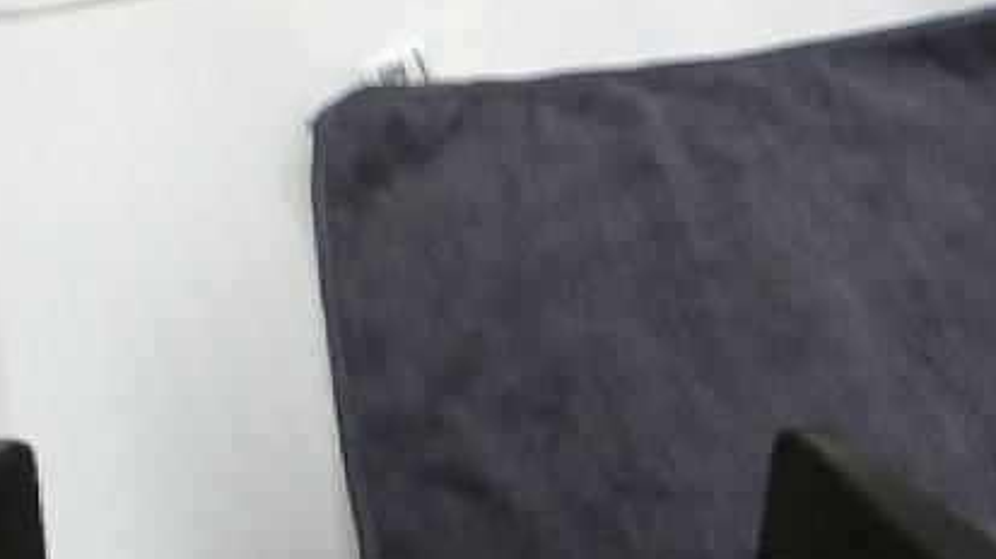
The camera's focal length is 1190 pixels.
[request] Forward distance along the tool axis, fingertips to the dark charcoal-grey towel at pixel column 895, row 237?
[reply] ~264mm.
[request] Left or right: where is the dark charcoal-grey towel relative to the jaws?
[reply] Right.
